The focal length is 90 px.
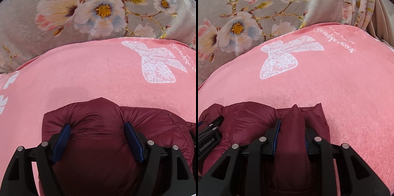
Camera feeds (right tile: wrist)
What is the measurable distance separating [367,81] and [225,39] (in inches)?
21.07

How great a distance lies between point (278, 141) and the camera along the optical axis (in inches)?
3.22

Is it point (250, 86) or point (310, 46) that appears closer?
point (250, 86)

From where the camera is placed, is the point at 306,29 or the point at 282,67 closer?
the point at 282,67

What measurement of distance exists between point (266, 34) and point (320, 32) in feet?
0.841

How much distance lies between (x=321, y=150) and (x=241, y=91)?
227mm

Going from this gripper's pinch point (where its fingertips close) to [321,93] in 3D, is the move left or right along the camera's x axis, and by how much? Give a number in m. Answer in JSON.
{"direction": "right", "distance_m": 0.052}

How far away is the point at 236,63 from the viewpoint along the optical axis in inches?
12.30

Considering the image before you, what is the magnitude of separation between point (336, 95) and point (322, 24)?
1.450 ft

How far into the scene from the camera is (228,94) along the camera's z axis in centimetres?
21.7

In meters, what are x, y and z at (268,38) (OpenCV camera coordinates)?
(-0.133, -0.300, 0.382)

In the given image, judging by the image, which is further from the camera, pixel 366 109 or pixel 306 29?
pixel 306 29

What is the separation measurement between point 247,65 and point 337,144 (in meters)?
0.329

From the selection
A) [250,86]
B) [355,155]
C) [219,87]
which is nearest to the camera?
[355,155]

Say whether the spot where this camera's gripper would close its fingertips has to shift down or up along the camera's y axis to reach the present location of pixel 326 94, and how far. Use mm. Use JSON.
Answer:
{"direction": "up", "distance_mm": 42}

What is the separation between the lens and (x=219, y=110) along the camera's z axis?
142mm

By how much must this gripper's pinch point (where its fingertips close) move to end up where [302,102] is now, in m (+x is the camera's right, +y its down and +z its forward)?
(0.018, -0.028, 0.025)

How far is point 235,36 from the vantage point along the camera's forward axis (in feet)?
0.933

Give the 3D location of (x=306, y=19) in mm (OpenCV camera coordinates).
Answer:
(56, -387, 331)

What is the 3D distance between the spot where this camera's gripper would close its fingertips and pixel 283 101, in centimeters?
4.9

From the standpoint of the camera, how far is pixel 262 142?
0.071 meters

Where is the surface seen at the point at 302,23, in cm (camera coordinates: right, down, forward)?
(4.1, -36.8, 35.2)

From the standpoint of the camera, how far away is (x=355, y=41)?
266 millimetres

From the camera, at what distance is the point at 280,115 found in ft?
0.434

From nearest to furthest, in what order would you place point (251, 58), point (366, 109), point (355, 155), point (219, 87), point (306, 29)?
1. point (355, 155)
2. point (366, 109)
3. point (219, 87)
4. point (251, 58)
5. point (306, 29)

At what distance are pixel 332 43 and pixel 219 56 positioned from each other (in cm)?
51.3

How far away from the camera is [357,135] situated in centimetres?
10.0
